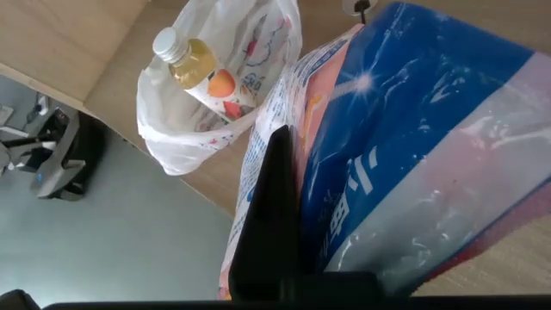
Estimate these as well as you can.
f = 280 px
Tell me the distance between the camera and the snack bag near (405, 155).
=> Depth: 5.5 centimetres.
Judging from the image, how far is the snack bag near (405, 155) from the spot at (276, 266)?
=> Best guess: 3.7 centimetres.
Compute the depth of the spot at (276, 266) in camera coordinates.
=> The depth is 6.5 centimetres.
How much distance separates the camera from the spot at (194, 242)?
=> About 131.5 centimetres from the camera.
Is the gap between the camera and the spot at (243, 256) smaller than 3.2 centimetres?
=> No.
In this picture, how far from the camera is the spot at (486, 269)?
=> About 27.8 centimetres.
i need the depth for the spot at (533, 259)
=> 26.7 centimetres or so.
